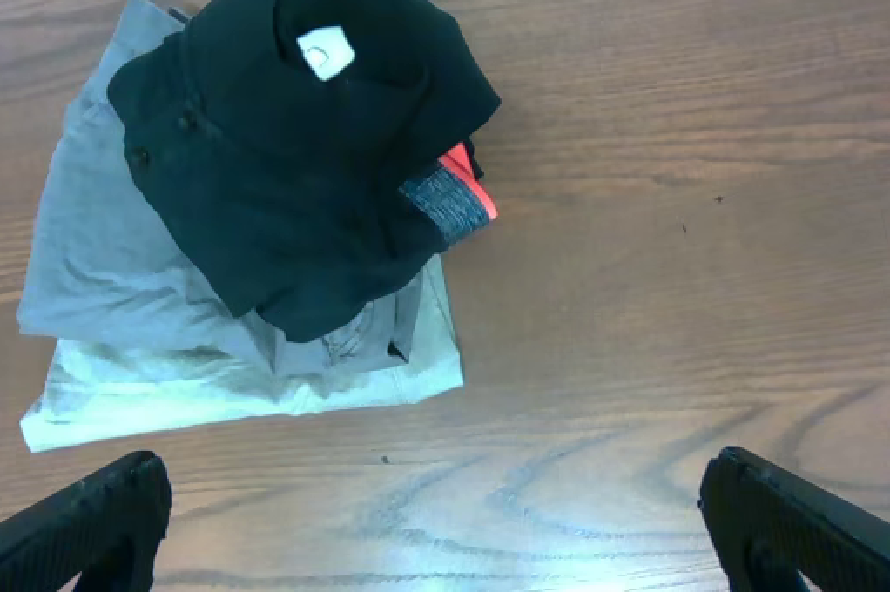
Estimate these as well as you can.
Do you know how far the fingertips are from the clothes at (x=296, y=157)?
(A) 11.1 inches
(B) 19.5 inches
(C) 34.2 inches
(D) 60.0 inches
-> (A)
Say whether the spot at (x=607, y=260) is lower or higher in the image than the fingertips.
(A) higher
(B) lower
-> (A)
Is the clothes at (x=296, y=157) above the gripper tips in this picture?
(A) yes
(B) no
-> (A)
